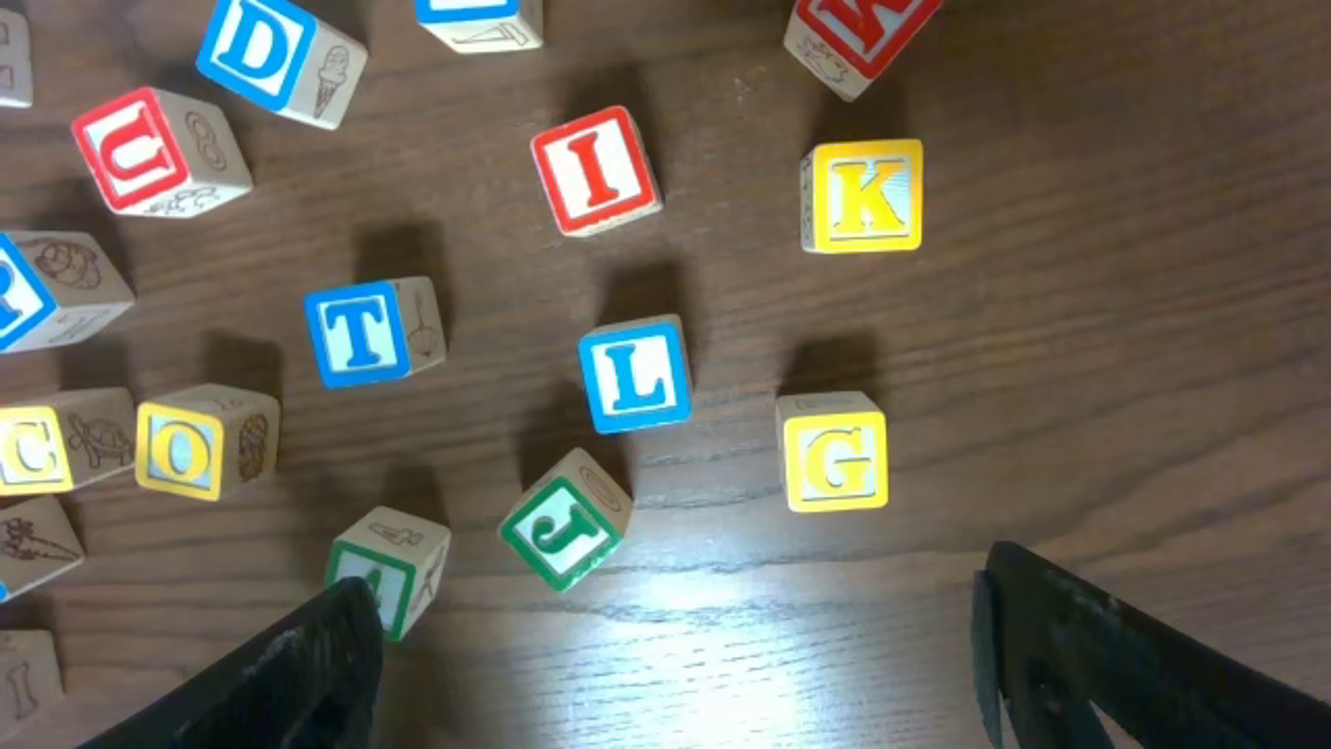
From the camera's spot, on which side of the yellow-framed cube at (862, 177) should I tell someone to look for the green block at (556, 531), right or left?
left
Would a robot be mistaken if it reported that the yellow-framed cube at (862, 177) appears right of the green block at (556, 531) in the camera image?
no
